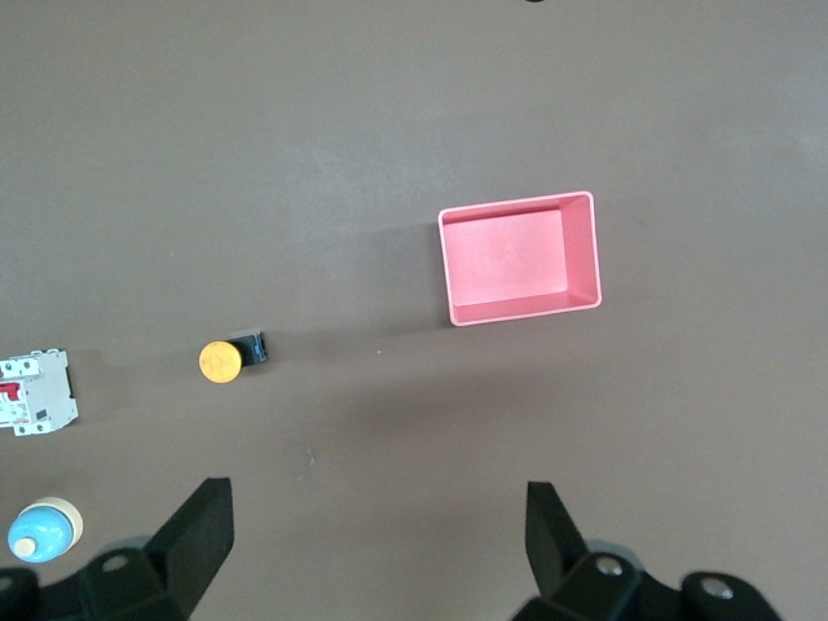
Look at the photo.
Operator: Robot self-check: advance 18 cm in gripper direction; still short of the orange-yellow button? Write 1 for yes and 0 for no.
Robot: 1
Operator: side-to-side offset of the orange-yellow button from fingertips
Report lengths in cm.
Robot: left by 16.5
